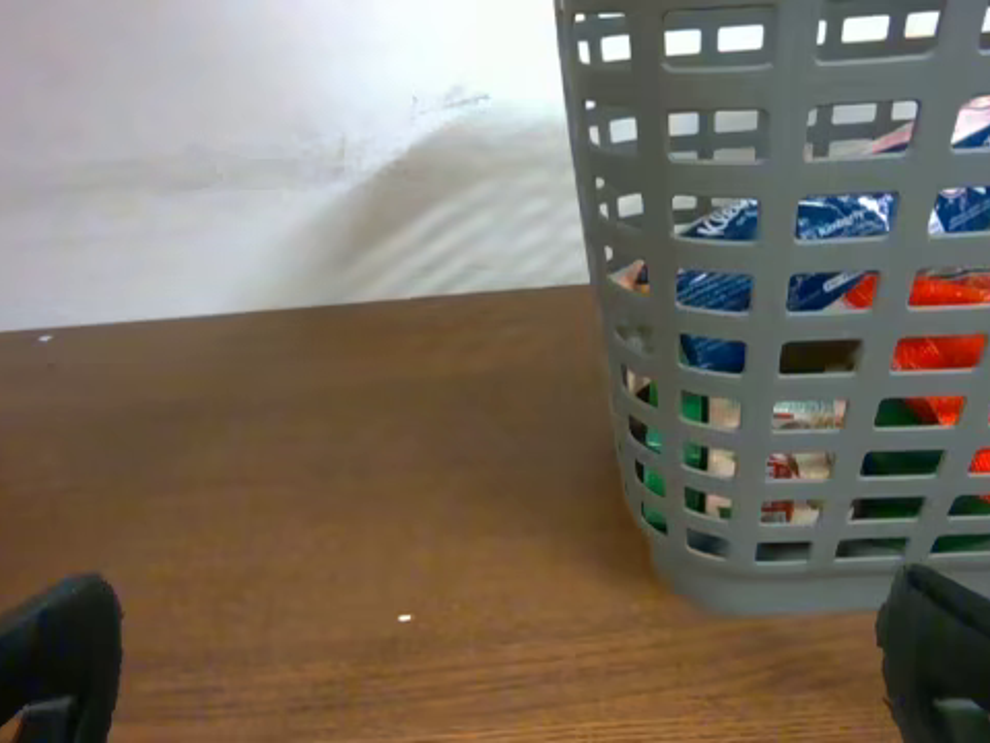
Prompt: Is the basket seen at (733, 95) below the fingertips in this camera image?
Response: No.

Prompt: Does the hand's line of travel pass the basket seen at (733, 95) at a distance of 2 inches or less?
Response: No

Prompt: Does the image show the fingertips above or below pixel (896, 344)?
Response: Below.

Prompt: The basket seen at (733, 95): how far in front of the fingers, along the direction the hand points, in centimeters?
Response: Approx. 10.3 centimeters.

